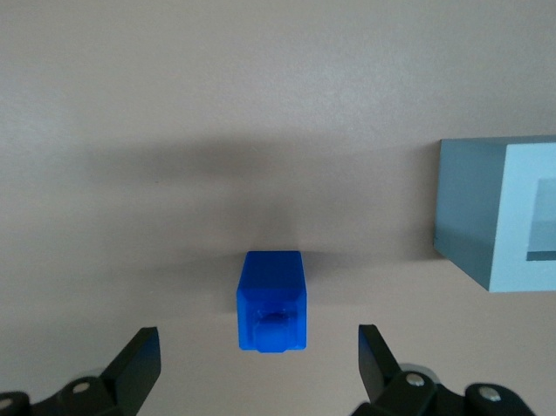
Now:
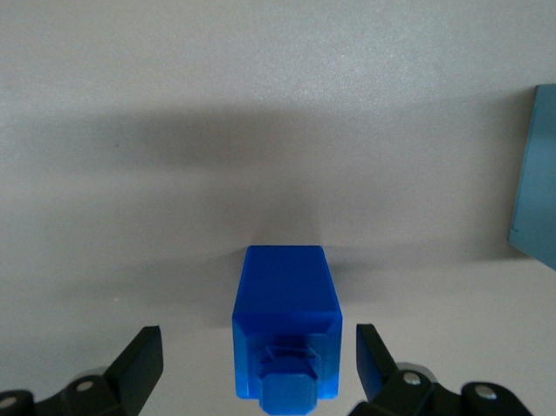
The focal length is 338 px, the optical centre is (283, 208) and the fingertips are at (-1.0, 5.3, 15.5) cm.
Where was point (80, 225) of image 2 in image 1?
[127, 231]
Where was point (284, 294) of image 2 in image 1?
[271, 278]
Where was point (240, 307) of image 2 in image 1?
[242, 285]
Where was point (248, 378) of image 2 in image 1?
[247, 333]
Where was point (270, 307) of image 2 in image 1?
[261, 285]
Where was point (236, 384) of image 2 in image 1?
[240, 338]
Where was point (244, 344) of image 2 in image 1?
[244, 307]
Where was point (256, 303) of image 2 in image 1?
[253, 280]
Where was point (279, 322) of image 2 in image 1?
[267, 294]
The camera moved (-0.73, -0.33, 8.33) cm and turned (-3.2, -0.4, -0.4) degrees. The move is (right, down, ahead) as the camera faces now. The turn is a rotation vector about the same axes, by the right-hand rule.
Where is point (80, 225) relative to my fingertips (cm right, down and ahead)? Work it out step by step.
Same point in image 1: (127, 231)
Lens distortion: small
With the camera's turn undone = (127, 231) rotated by (3.2, 0.4, 0.4) degrees = (130, 211)
Shift in x = 130 - 80 = 50 px
Pixels from centre = 130 - 283 = -153 px
Depth = (focal length * move right - pixels from centre * move ahead) / shift = (338 * (-0.73) - (-153) * 8.33) / 50 = (-246.74 - (-1274.49)) / 50 = 1027.75 / 50 = 20.6 cm
Right of the camera ~ -12.5 cm
Down from the camera ~ 1.1 cm
From the fingertips = (right, down, depth) - fingertips = (-12.5, 1.1, 20.6) - (-1.0, 5.3, 15.5) = (-11.5, -4.2, 5.1) cm
Would closing now pinch that exact spot? no
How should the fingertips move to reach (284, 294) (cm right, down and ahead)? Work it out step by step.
Same point in image 1: (271, 278)
Lens distortion: small
With the camera's turn undone = (271, 278) rotated by (3.2, 0.4, 0.4) degrees = (273, 258)
Shift in y = 258 - 294 = -36 px
Pixels from centre = 258 - 208 = 50 px
Depth = (focal length * move down - pixels from centre * move ahead) / shift = (338 * (-0.33) - 50 * 8.33) / (-36) = (-111.54 - 416.5) / (-36) = -528.04 / (-36) = 14.7 cm
Right of the camera = (x - centre x) * depth / focal length = (284 - 283) * 14.7 / 338 = 0.0 cm
Down from the camera = (y - centre y) * depth / focal length = (294 - 208) * 14.7 / 338 = 3.7 cm
From the fingertips = (right, down, depth) - fingertips = (0.0, 3.7, 14.7) - (-1.0, 5.3, 15.5) = (1.0, -1.6, -0.8) cm
Would closing now pinch that exact spot? maybe
